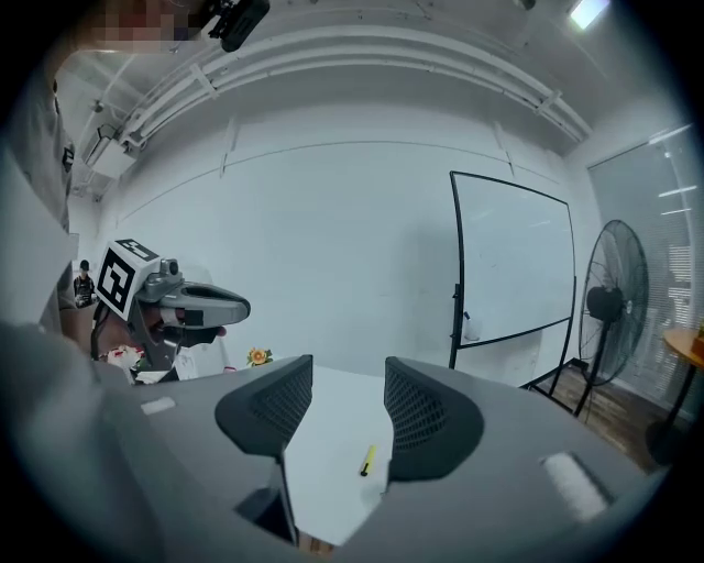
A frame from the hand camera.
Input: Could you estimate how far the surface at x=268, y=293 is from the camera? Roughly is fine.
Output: 41 inches
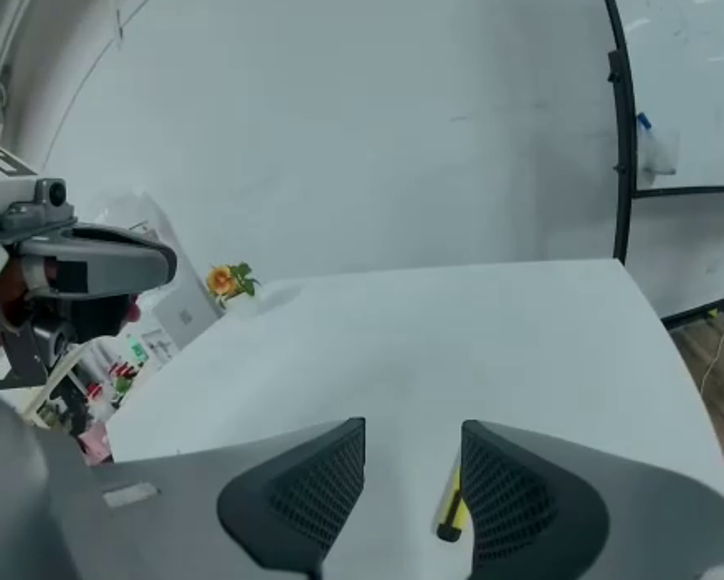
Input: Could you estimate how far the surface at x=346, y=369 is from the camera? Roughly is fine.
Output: 13 inches
